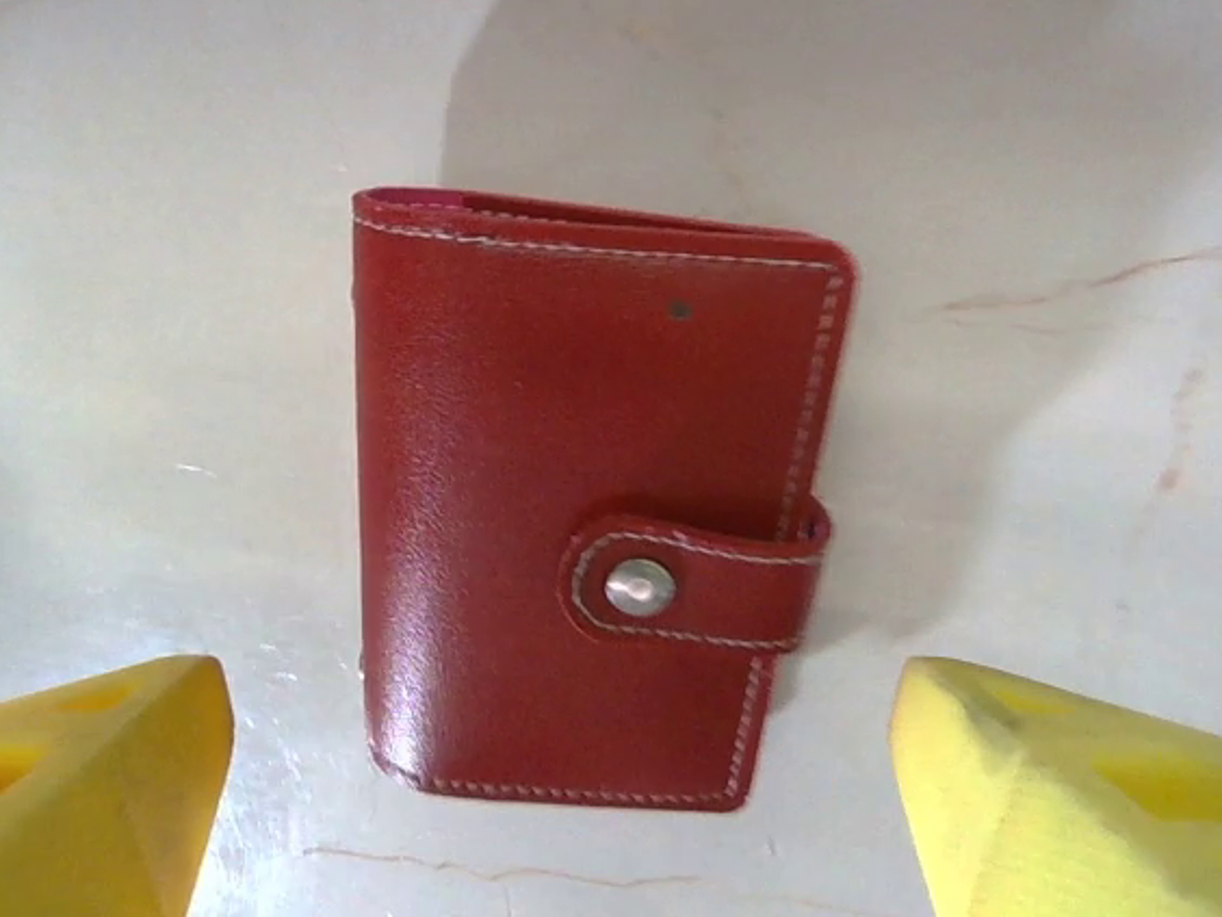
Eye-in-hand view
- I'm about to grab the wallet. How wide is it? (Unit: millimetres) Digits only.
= 74
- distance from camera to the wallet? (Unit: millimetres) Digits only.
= 122
